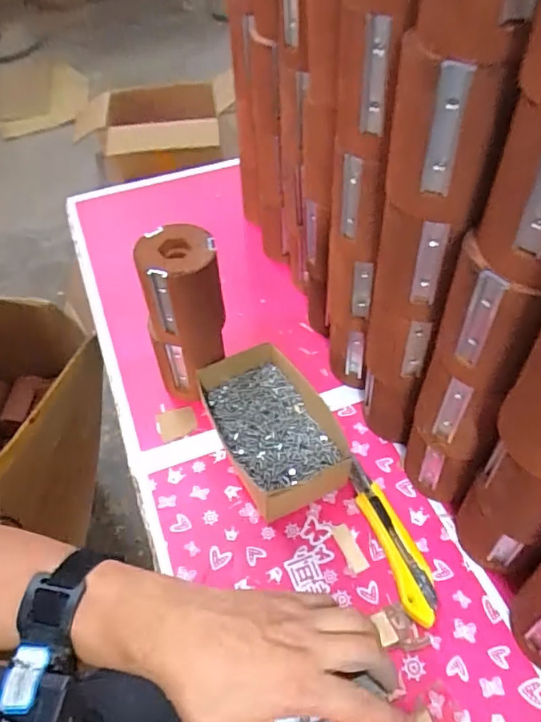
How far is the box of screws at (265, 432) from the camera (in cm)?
58.7
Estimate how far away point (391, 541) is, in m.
0.513
